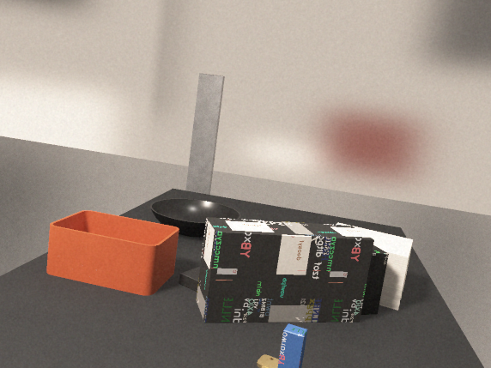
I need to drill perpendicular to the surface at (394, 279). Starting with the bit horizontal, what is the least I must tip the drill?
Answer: 0 deg
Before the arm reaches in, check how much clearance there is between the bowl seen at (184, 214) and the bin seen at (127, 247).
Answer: 4.4 inches
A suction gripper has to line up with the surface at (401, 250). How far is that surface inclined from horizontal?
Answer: 1 deg
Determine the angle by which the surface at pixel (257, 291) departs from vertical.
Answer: 0 deg
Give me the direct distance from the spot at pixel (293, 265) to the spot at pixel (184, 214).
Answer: 15.6 inches
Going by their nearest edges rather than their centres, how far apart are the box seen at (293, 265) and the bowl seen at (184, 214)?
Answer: 7.8 inches
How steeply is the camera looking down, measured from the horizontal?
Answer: 11 deg
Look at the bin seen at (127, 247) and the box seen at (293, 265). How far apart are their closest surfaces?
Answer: 2.0 inches
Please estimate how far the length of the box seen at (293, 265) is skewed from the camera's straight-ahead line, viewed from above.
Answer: 73 deg
